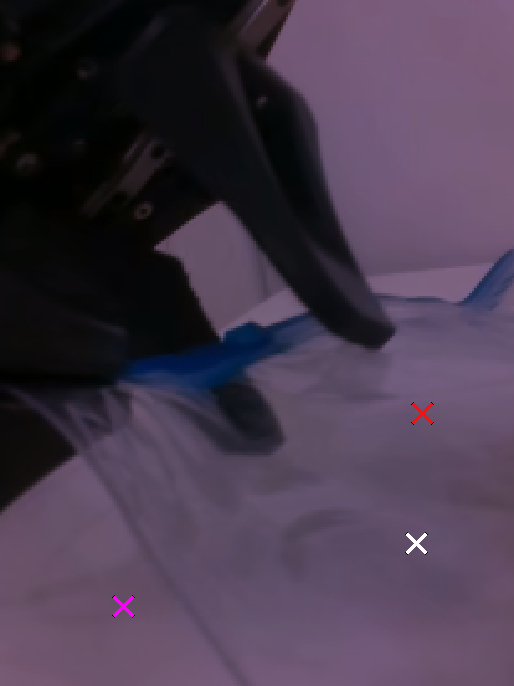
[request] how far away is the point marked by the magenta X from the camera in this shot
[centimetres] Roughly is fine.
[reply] 28cm
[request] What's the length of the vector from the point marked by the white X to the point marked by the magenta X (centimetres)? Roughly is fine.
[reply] 11cm
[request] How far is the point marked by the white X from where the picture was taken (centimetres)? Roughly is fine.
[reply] 29cm
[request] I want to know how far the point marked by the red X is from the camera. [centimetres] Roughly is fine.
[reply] 33cm
